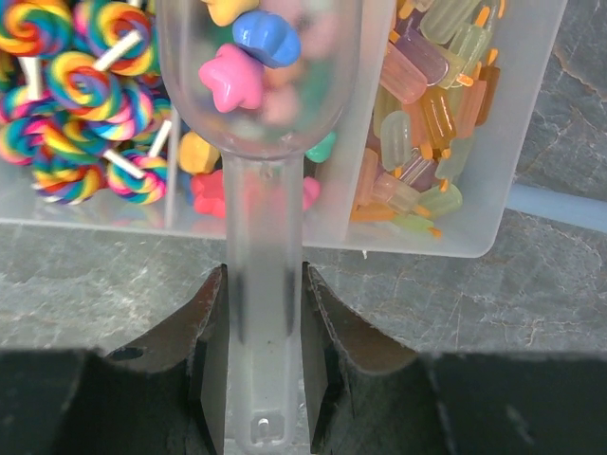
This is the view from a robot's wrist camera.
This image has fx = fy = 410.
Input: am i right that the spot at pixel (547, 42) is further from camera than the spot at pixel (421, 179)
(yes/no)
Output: No
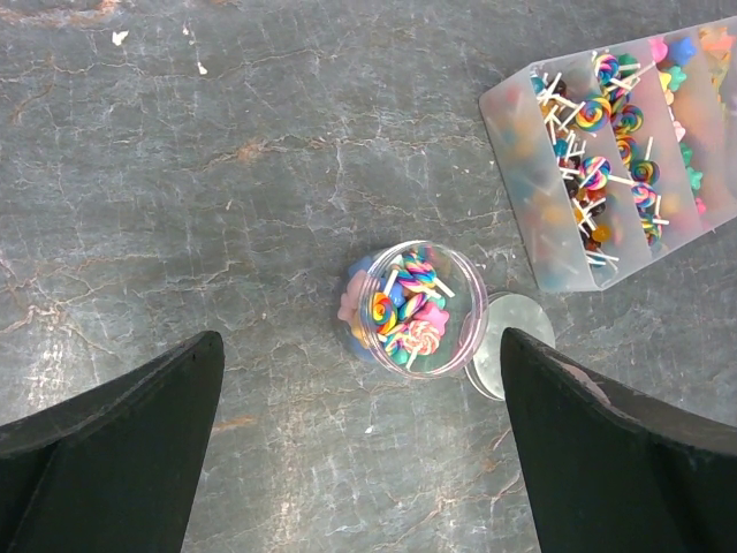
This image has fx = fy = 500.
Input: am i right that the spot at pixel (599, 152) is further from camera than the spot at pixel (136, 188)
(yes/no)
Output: Yes
